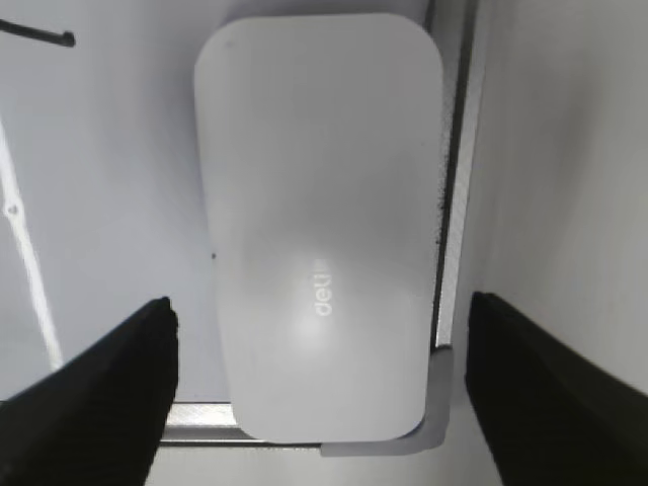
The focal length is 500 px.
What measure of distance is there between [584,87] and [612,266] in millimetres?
62

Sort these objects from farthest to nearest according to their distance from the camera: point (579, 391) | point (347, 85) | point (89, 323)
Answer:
point (89, 323) > point (347, 85) > point (579, 391)

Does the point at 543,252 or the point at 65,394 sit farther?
the point at 543,252

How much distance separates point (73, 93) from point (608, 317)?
192mm

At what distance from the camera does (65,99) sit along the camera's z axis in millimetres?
153

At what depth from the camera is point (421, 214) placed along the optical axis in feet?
0.46

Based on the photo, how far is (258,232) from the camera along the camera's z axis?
14.2 cm

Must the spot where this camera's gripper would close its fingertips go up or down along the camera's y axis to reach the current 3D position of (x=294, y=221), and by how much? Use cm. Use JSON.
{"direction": "up", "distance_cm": 2.6}

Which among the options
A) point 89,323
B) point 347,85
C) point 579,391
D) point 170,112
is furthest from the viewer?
point 89,323

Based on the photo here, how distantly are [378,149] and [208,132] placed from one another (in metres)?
0.05

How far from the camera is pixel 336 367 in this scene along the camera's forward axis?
0.16 m

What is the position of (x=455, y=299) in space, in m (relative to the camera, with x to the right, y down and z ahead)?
(0.044, 0.026, 0.171)

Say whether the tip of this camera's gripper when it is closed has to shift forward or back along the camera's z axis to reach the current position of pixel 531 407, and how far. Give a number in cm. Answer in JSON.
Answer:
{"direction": "back", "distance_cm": 3.2}

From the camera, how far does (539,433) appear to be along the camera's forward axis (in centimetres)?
8.6

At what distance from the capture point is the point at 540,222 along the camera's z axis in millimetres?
166

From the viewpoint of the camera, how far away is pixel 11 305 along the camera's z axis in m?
0.18

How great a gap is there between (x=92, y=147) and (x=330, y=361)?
0.332ft

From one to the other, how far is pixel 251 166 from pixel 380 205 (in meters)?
0.04

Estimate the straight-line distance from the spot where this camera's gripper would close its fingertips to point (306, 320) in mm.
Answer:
31

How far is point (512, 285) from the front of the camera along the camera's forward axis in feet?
0.57

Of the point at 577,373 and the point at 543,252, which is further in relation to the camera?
the point at 543,252

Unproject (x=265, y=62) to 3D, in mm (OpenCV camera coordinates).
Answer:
(-15, -41, 126)

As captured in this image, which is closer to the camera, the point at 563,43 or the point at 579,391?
the point at 579,391

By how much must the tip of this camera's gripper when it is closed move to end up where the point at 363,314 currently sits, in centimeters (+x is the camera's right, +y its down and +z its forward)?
(1.3, 0.2, 3.0)

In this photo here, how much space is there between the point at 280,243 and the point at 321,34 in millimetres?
57

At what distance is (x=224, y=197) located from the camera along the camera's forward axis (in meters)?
0.14

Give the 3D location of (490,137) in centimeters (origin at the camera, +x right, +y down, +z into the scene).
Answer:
(5.2, -2.8, 15.7)
